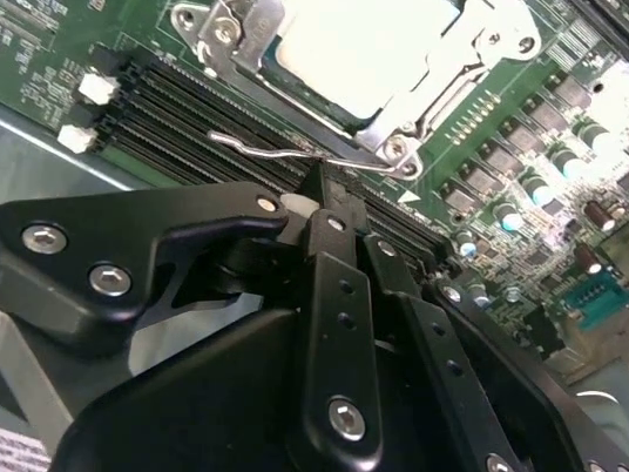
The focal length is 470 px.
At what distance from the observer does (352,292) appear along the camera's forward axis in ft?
0.32

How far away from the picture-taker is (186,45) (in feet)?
0.49

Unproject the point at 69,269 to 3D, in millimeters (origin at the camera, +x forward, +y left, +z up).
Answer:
(69, 37, -5)

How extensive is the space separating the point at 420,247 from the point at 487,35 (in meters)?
0.09

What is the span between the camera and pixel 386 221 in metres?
0.19

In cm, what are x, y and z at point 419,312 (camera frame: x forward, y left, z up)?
(10.0, -2.2, -1.6)

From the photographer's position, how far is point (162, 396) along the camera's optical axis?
0.208 ft

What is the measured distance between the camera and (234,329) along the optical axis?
0.270ft

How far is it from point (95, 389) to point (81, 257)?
0.02m

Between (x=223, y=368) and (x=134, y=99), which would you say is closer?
(x=223, y=368)

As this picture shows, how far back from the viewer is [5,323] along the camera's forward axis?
0.228ft

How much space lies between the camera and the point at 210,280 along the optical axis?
0.11m

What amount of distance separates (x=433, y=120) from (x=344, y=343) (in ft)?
0.35

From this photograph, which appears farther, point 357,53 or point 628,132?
point 628,132

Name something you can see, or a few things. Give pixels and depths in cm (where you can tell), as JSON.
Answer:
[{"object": "thin wire socket lever", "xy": [228, 141]}, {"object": "cpu", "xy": [365, 19], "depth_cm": 13.8}]

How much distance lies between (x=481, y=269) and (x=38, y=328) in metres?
0.18

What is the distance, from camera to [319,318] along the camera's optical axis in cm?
8.3

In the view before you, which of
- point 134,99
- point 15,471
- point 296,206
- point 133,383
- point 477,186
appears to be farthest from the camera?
point 477,186
